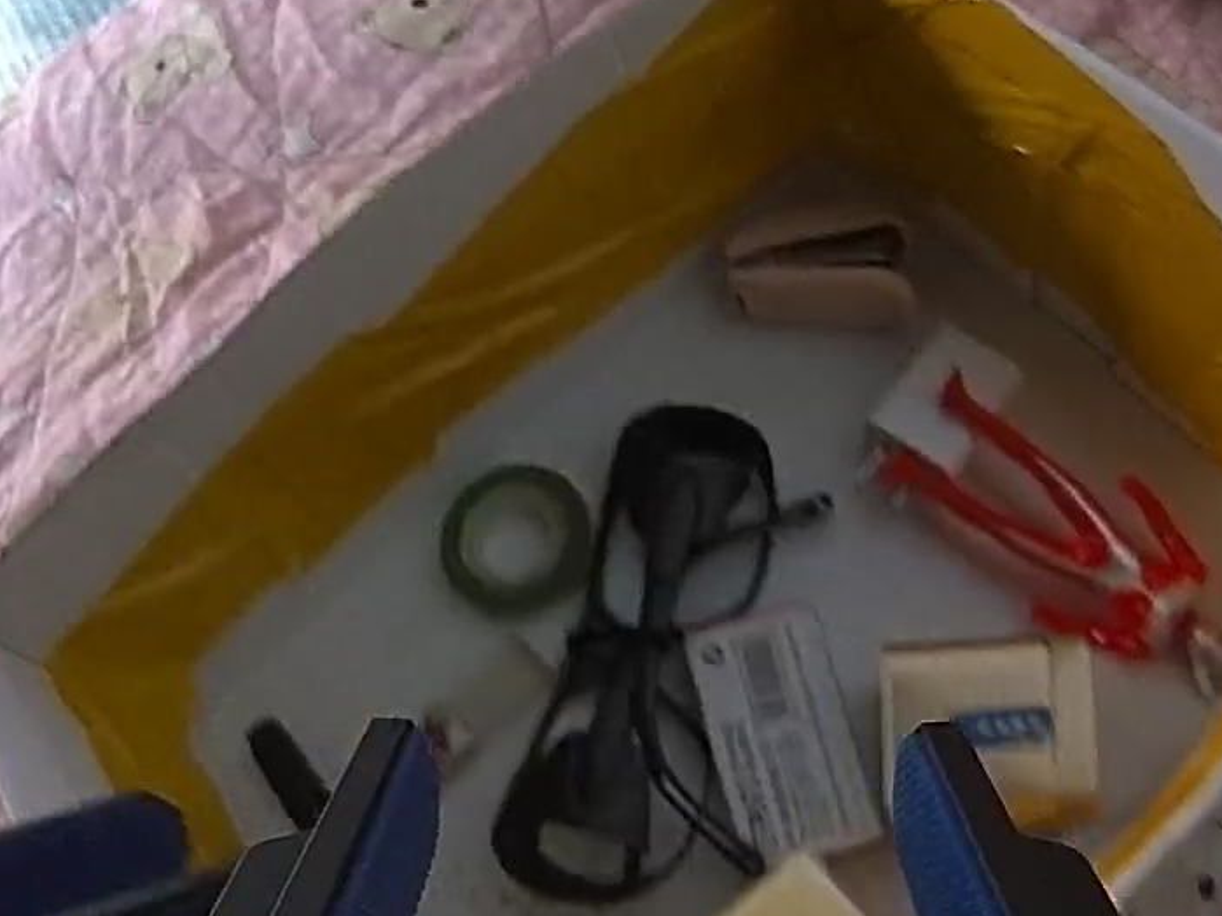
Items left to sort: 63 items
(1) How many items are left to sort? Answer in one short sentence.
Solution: There are 63 items left to sort.
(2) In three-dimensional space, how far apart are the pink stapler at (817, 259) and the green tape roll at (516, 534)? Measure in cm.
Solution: 12.7
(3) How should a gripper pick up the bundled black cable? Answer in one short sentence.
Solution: Grip it around the tied middle so that the loops stay together.
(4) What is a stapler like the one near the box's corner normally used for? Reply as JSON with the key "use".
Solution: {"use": "fastening sheets of paper together"}
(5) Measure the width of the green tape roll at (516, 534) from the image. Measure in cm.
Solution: 4.8
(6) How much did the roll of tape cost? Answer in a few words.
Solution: Can't tell from the photo.
